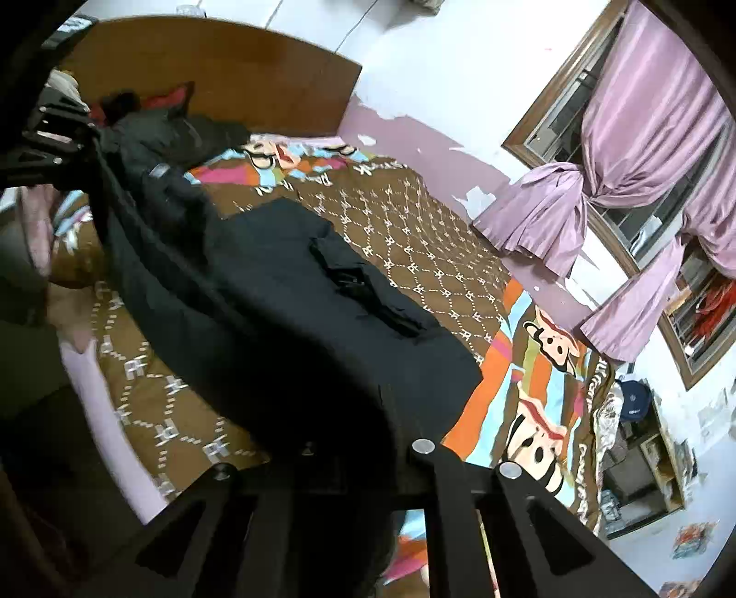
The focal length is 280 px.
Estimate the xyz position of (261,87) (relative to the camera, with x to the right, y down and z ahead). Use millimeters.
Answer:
(-410, -942, 799)

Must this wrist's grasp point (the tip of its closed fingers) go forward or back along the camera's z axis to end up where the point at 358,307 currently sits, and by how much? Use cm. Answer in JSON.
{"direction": "forward", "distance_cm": 29.8}

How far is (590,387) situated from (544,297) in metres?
0.501

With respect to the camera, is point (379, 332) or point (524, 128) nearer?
point (379, 332)

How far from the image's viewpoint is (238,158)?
70.9cm

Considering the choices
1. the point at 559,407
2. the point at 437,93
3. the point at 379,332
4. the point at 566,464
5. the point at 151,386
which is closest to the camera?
the point at 151,386

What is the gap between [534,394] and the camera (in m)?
0.735

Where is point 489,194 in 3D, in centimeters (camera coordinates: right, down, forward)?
(60.0, -60.0, 115.4)

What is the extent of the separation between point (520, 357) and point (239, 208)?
0.876 meters

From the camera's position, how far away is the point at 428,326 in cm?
45.5

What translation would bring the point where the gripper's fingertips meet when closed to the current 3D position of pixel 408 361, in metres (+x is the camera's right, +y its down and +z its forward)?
(0.066, 0.024, 0.284)

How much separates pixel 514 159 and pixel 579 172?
12.69 inches

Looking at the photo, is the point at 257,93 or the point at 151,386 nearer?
the point at 151,386

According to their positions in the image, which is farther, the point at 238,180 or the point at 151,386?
the point at 238,180

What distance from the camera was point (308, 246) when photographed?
1.588 ft

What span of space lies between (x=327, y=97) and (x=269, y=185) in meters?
0.833

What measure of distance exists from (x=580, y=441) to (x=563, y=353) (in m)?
0.382

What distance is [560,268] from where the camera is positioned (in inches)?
41.10

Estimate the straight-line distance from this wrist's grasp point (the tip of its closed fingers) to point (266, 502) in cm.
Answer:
7.8

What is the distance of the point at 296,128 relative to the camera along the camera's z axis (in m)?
1.132

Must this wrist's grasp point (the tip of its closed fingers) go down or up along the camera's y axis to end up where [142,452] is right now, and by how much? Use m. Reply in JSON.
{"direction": "down", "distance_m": 0.121}

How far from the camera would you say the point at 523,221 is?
103.1 centimetres

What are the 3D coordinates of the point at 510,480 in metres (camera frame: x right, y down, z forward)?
(0.041, 0.044, 0.062)

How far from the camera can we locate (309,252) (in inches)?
18.69

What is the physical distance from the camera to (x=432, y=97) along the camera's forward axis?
3.461 feet

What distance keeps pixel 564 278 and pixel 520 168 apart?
55.6 cm

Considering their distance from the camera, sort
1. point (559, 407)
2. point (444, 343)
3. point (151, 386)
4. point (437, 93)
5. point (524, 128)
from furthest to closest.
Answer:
point (437, 93), point (524, 128), point (559, 407), point (444, 343), point (151, 386)
